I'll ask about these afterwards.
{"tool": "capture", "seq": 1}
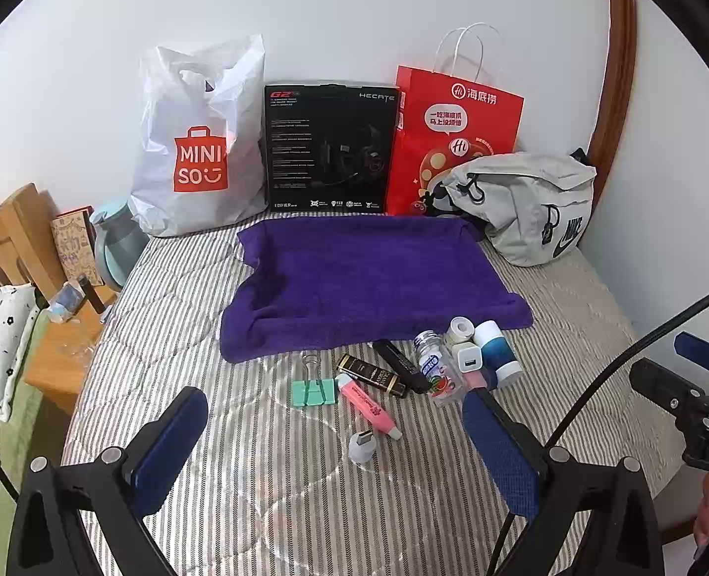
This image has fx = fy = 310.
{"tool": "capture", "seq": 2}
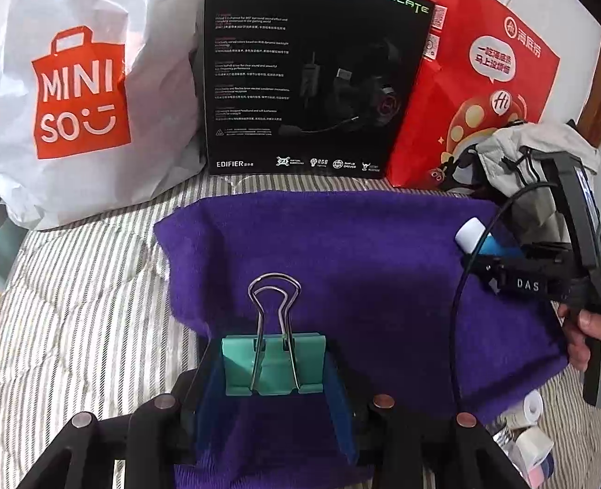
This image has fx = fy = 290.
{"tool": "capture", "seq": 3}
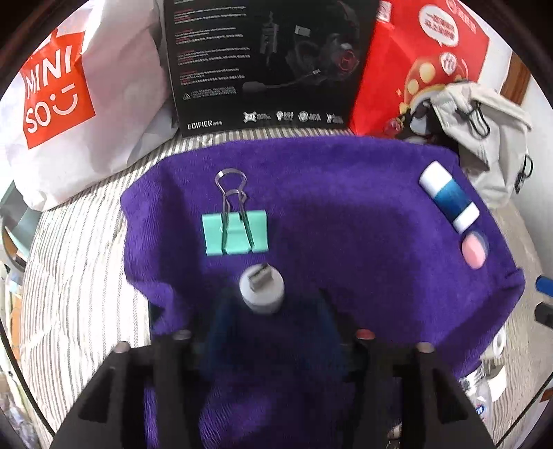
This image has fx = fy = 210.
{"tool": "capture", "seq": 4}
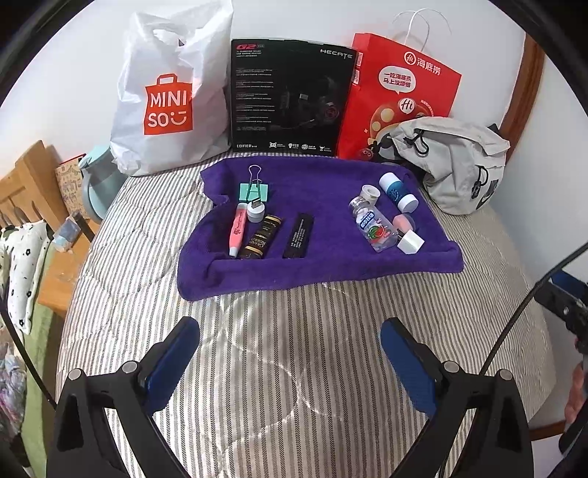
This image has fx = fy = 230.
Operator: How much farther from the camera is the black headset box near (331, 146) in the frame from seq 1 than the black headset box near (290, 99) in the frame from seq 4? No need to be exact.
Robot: 129 mm
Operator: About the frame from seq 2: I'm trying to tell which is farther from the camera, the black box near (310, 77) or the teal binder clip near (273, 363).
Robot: the black box
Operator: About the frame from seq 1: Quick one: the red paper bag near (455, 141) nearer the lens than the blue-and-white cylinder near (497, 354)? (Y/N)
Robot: N
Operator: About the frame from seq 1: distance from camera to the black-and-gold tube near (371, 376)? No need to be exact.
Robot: 302 mm
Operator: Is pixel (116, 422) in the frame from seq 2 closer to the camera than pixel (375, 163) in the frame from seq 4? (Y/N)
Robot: Y
